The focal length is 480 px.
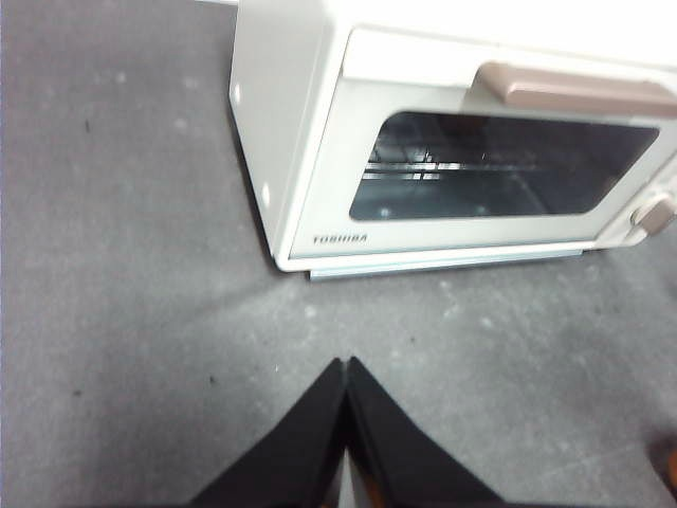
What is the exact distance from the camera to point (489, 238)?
39.2 cm

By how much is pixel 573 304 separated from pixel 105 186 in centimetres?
41.0

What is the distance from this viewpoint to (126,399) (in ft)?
0.907

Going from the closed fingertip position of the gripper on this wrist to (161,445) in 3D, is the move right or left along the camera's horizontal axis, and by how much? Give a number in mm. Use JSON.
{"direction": "left", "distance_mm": 103}

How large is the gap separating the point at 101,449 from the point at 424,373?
0.677 feet

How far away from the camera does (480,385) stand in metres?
0.349

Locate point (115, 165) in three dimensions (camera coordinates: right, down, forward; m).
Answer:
(-0.190, -0.074, 0.398)

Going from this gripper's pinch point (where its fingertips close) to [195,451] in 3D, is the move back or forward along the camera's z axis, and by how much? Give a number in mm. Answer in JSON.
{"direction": "forward", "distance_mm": 145}

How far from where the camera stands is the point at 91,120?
426 mm

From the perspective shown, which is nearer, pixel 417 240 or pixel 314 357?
pixel 314 357

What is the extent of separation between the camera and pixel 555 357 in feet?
1.273

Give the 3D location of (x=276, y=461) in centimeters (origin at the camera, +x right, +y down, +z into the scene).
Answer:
(-1.1, 3.3, 7.7)

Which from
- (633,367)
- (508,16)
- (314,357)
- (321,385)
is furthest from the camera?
(633,367)

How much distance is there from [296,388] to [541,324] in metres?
0.221

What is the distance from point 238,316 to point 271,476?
0.268 m

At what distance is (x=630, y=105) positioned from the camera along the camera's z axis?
0.268m

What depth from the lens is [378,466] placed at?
0.239 feet

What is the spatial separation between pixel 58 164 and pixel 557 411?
425 mm

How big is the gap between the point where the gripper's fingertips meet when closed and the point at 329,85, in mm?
159

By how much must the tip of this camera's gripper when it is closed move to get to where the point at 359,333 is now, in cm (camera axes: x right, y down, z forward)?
(0.8, 2.8, 22.8)

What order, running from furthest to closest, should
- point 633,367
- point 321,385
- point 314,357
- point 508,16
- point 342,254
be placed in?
point 633,367, point 342,254, point 314,357, point 508,16, point 321,385

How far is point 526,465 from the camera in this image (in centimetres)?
31.7

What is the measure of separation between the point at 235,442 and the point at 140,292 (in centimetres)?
12.2

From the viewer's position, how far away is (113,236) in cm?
34.9

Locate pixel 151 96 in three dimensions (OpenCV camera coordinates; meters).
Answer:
(-0.190, -0.154, 0.472)

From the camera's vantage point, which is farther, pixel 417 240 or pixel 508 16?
pixel 417 240

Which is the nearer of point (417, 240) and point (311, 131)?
point (311, 131)
